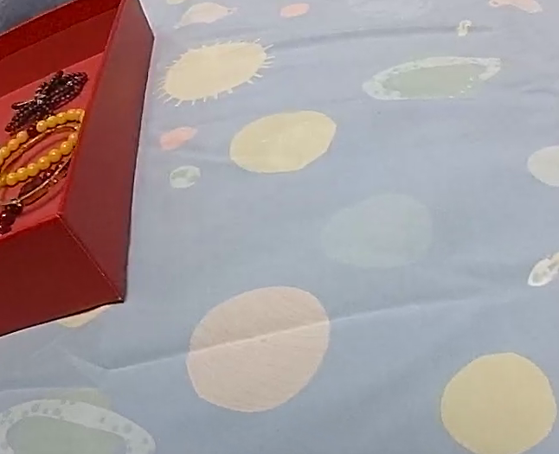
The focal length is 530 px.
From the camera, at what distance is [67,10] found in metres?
0.34

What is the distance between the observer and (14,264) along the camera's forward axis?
0.18 meters

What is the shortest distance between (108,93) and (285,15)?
14.9 cm

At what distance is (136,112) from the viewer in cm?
27.6

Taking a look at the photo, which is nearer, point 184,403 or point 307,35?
point 184,403

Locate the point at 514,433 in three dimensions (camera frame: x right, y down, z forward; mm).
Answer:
(69, 57, 136)

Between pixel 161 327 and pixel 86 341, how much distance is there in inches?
1.27

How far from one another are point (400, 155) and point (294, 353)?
100 mm

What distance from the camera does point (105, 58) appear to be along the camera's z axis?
0.805 ft

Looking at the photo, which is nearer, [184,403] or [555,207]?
[184,403]

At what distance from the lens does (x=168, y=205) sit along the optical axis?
0.764 feet

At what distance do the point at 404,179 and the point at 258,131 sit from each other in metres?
0.08

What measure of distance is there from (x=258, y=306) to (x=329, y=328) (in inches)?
1.07

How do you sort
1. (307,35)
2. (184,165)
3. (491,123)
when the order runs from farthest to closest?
(307,35) > (184,165) > (491,123)

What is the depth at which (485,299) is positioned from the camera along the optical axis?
6.62 inches

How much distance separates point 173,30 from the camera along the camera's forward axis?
357 mm

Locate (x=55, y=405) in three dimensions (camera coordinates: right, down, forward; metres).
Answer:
(-0.084, 0.062, 0.178)

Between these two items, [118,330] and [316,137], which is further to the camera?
[316,137]

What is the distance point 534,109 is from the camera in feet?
0.75

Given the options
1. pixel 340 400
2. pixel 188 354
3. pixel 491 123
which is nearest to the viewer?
pixel 340 400

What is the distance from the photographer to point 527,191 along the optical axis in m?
0.20

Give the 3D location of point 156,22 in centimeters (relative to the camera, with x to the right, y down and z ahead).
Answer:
(-9.0, -15.8, 37.7)

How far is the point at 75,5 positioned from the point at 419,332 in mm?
319
